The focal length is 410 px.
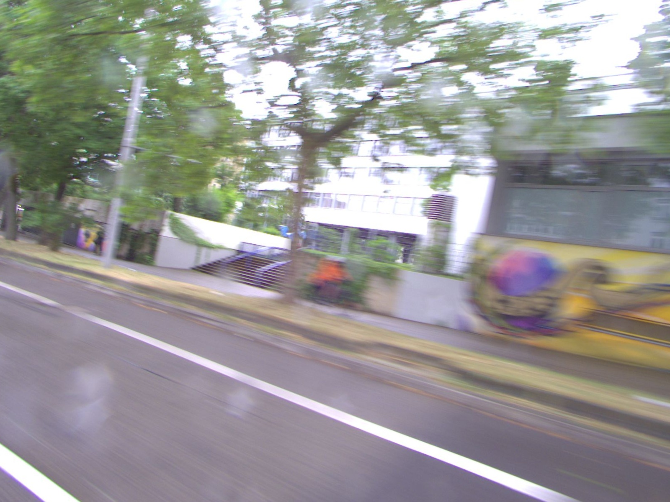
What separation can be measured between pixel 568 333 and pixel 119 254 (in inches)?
1060

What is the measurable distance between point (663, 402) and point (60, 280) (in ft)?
45.2

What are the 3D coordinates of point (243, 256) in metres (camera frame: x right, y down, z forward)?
(-5.54, 0.30, 24.94)

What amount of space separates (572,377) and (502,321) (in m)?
5.67

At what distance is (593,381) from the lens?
294 inches

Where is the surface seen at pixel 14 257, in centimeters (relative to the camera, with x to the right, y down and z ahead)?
(-1132, 22, 1439)

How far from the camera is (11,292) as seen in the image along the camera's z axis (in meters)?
8.38

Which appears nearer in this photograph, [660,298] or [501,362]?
[501,362]

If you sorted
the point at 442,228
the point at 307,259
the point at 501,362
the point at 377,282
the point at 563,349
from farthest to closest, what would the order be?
the point at 307,259 > the point at 442,228 > the point at 377,282 > the point at 563,349 > the point at 501,362

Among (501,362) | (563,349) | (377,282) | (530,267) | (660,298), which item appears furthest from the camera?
(377,282)

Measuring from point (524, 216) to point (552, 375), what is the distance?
723 cm

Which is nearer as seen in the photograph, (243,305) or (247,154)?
(243,305)

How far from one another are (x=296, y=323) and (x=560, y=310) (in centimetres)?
809

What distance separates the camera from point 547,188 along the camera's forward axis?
1270 cm

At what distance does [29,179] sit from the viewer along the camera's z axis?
24.6 m

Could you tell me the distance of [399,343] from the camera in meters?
7.26

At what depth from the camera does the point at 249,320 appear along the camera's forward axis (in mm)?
8382

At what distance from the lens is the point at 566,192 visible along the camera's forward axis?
40.6ft

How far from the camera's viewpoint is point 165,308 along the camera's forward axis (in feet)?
29.8

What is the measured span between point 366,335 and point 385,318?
6.25 m

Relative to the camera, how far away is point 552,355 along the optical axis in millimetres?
10300

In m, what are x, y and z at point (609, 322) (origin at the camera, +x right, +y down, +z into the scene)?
(7.34, 1.85, 11.12)

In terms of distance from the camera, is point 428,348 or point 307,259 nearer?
point 428,348
